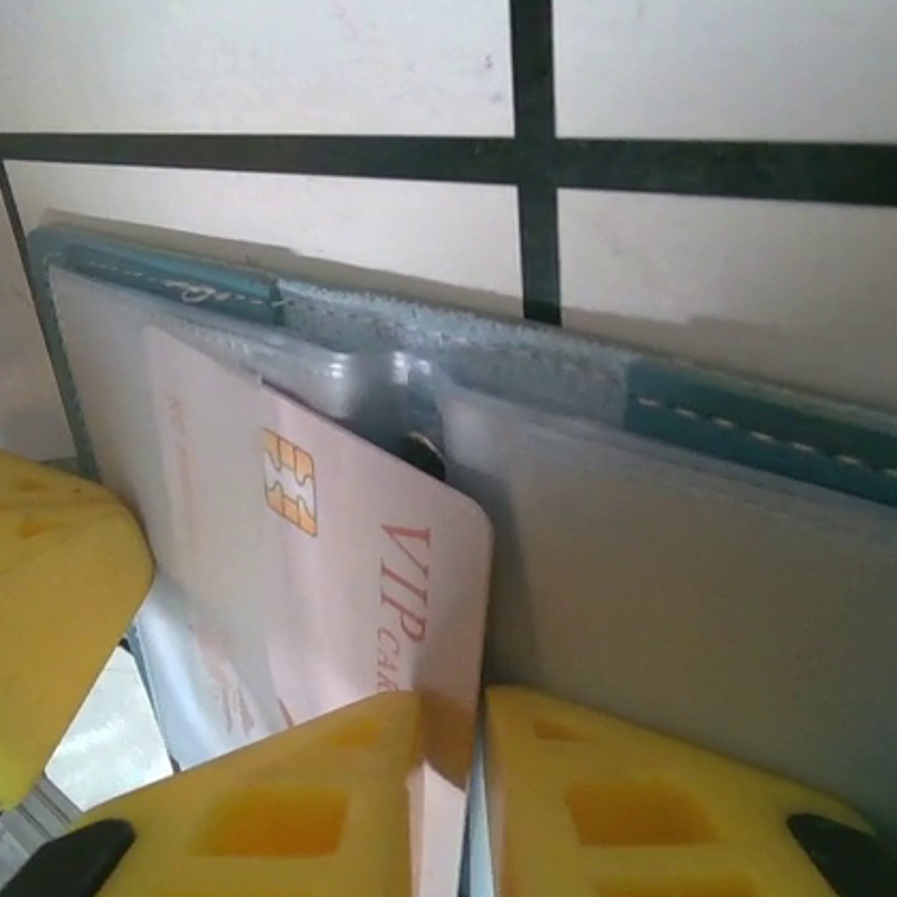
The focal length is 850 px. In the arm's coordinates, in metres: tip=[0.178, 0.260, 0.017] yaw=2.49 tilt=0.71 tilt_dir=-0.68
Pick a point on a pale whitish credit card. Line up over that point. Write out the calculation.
Pale whitish credit card: at (332, 567)
Where the gripper would land: (455, 732)
Gap right in the image ≈ -0.017 m
Gap up in the image ≈ 0.016 m
Image right, in the arm's axes = (cos(yaw), sin(yaw)) = (cos(2.49), sin(2.49)) = (-0.795, 0.606)
Image up, in the arm's axes = (-sin(yaw), cos(yaw)) = (-0.606, -0.795)
Move = gap right · image right + gap up · image up = -0.017 · (-0.795, 0.606) + 0.016 · (-0.606, -0.795) = (0.004, -0.023) m
Goal = tip + move = (0.178, 0.260) + (0.004, -0.023) = (0.182, 0.237) m
Length of the move = √(0.004² + (-0.023)²) = 0.023 m
Lined up to begin with (within 0.02 m)? 0.023 ≥ 0.02, so no
